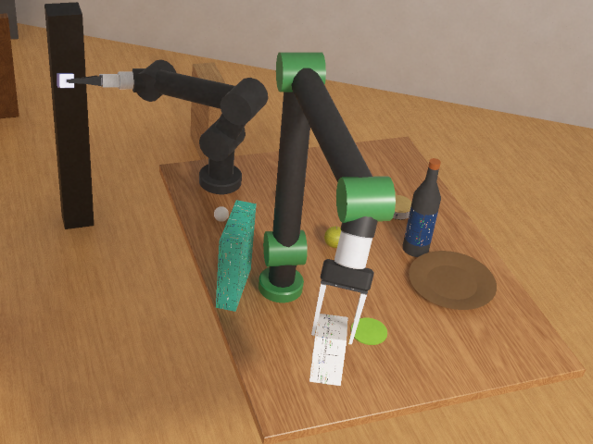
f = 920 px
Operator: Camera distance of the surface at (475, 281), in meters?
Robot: Somewhere near 2.52m.
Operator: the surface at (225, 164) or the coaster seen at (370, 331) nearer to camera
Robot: The coaster seen at (370, 331) is the nearer one.
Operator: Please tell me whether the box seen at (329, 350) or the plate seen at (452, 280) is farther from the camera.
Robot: My answer is the plate.
